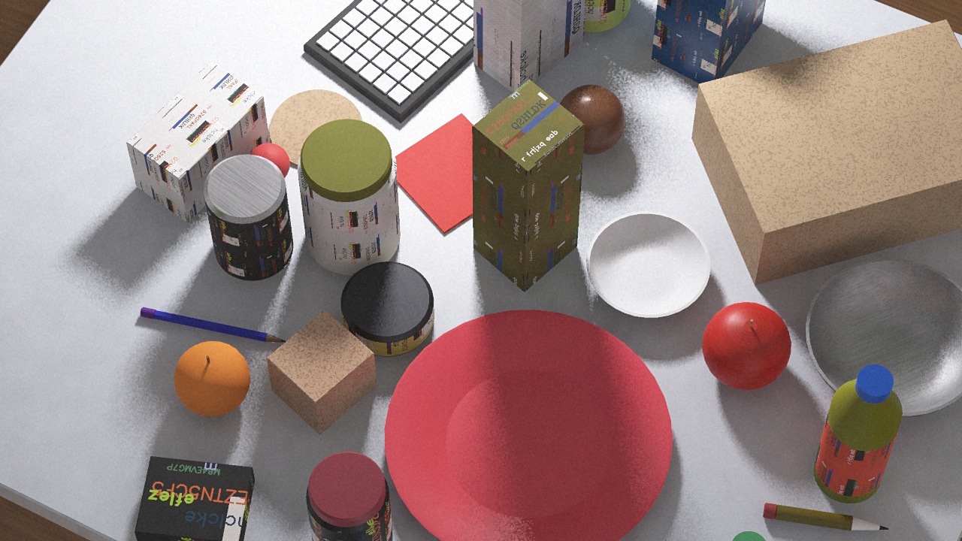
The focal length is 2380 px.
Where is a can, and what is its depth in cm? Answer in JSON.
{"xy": [388, 308], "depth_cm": 216.7}
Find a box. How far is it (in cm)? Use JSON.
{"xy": [322, 371], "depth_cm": 210.2}
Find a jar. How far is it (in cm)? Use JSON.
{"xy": [349, 500], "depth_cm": 198.5}
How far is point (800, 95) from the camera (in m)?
2.216
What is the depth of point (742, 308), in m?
2.128
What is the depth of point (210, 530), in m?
2.062
